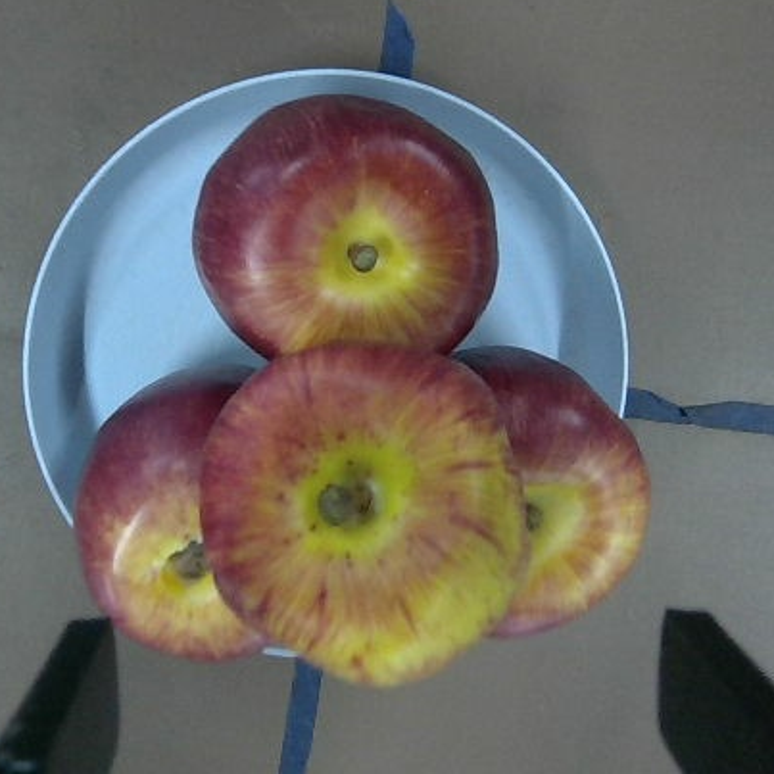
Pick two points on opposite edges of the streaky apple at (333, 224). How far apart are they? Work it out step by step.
Physical size ≈ 7.4 cm
Edges: (193, 229), (495, 219)
Apparent size = √((495 − 193)² + (229 − 219)²) = 302 px
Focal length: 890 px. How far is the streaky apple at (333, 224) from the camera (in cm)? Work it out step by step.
Distance from the camera = focal length × physical size / apparent size = 890 × 7.4 / 302 = 21.8 cm
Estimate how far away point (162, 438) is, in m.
0.228
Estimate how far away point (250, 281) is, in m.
0.210
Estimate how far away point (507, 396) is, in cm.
22.8
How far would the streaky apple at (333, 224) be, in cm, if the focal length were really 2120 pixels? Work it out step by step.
Distance from the camera = focal length × physical size / apparent size = 2120 × 7.4 / 302 = 51.9 cm
